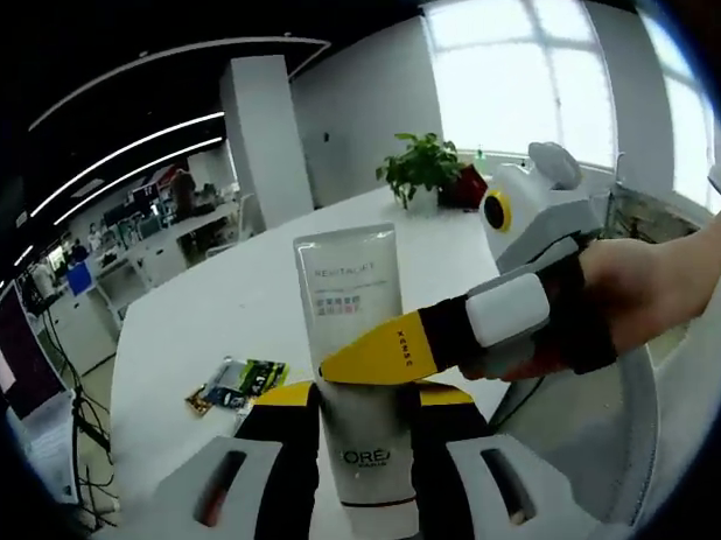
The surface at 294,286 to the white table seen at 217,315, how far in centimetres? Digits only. 23.4
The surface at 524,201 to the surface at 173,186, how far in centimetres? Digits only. 430.6
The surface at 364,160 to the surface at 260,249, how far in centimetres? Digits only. 251.6
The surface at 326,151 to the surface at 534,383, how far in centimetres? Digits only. 381.0
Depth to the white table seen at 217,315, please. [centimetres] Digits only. 58.2
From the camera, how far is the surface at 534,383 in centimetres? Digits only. 26.5
